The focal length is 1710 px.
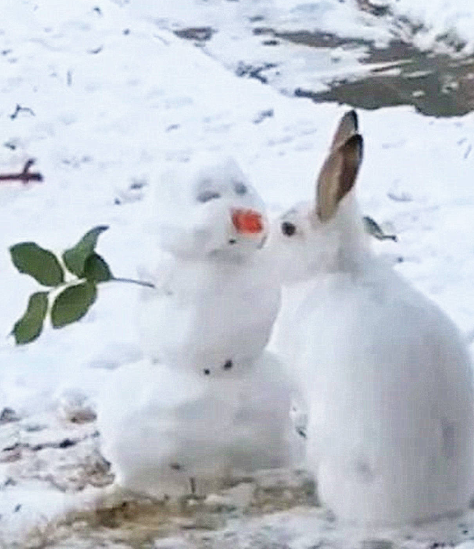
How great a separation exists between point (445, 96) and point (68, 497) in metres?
3.74

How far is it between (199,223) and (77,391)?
1.20 metres

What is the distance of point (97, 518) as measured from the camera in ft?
10.8

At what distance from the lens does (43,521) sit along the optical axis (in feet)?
10.8

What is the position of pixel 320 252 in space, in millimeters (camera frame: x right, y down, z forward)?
(152, -40, 3128)

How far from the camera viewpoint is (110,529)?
323 cm

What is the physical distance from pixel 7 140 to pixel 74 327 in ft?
6.54

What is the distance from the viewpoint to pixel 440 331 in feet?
9.84

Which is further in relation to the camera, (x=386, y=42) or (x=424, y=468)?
(x=386, y=42)

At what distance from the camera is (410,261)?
5098 mm

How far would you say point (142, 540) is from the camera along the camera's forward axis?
10.3 feet

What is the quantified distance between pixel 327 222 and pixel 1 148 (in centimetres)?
360

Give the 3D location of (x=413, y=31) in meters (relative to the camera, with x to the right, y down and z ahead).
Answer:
(0.81, -1.11, 7.86)

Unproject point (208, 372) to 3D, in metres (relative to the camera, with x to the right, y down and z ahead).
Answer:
(-0.05, 0.18, 3.23)

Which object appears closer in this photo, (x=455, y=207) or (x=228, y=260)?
(x=228, y=260)

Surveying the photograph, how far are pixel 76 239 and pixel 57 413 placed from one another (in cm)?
160

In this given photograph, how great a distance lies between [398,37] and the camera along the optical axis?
7792 mm

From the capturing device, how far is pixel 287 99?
271 inches

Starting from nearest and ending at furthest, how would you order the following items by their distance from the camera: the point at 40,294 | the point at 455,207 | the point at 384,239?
the point at 40,294 < the point at 384,239 < the point at 455,207

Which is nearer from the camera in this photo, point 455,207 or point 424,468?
point 424,468

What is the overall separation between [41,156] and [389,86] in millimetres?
1487

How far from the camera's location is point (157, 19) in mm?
8245

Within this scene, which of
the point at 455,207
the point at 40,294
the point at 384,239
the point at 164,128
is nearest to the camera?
the point at 40,294
